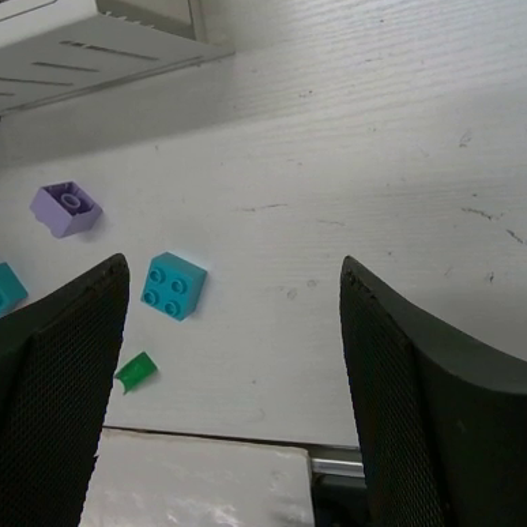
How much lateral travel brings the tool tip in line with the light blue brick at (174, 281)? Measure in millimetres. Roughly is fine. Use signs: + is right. -45
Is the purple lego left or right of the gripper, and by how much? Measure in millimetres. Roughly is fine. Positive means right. -120
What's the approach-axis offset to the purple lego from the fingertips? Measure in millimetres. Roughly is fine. 136
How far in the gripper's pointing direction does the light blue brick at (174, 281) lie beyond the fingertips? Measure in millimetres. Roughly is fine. 94
